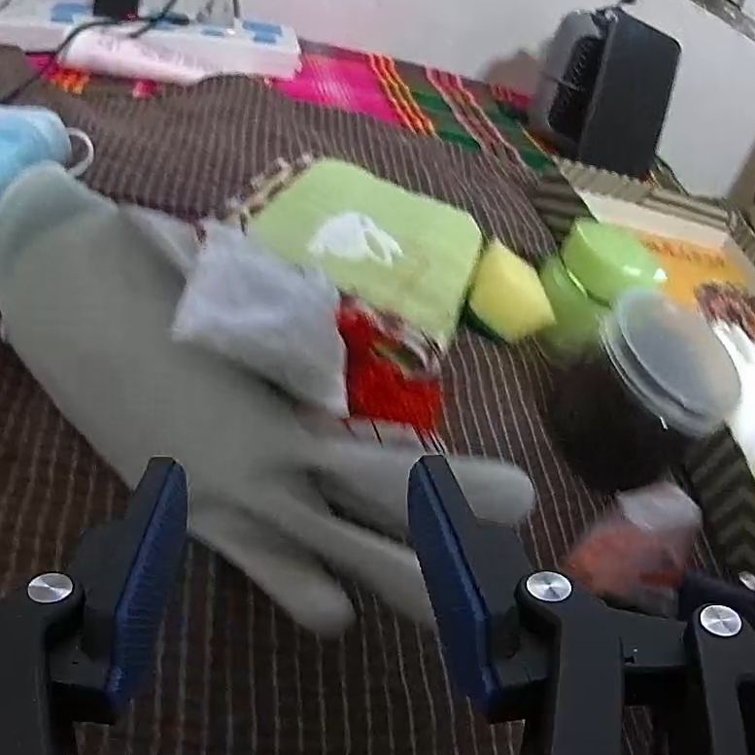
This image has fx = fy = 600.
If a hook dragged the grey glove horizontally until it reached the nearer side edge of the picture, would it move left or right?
left

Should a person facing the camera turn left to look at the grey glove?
no

